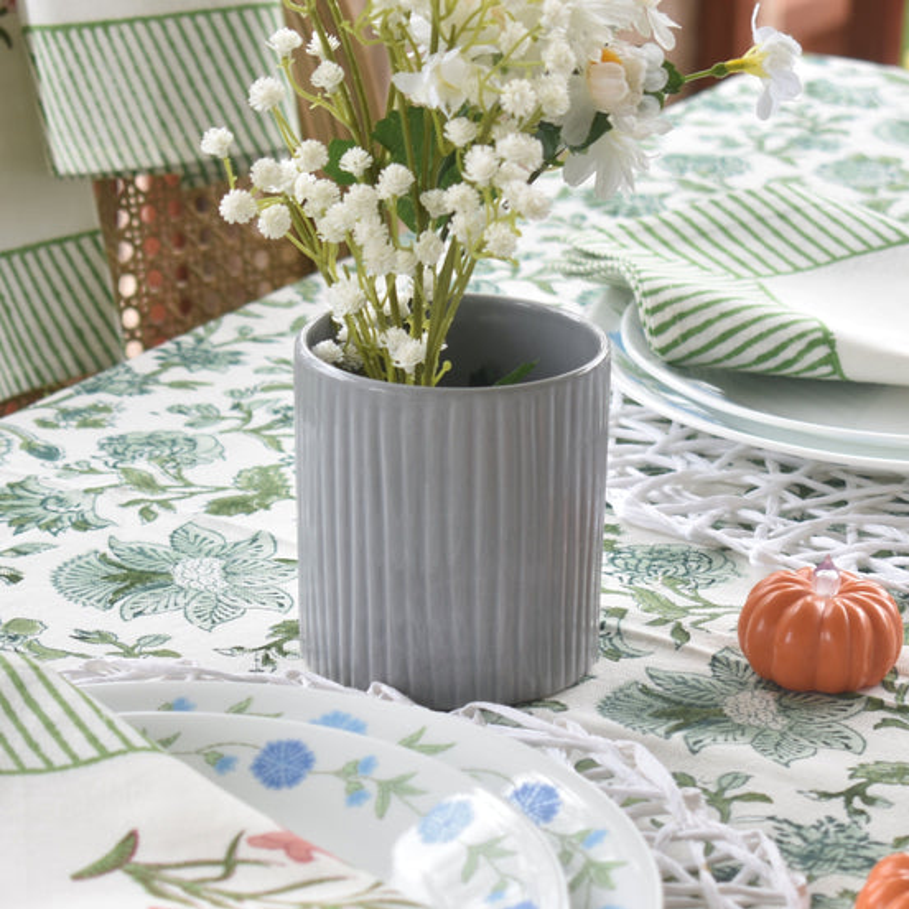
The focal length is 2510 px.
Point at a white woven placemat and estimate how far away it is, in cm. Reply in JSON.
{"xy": [857, 517], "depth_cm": 104.0}
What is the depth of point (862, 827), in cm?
86.8
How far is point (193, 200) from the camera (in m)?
1.476
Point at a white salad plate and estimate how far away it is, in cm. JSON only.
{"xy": [881, 409], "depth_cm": 109.5}
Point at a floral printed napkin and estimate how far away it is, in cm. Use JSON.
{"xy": [847, 300], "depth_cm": 115.1}
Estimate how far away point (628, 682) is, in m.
0.945
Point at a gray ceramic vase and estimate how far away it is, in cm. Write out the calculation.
Pixel: (456, 512)
Edge pixels: (410, 694), (512, 298)
Size in the image = sqrt((512 - 410)^2 + (694 - 298)^2) = 409 px
Real size: about 14.7 cm
Distance from the camera = focal length * real size / size in the image = 2510 * 14.7 / 409 = 90.2 cm
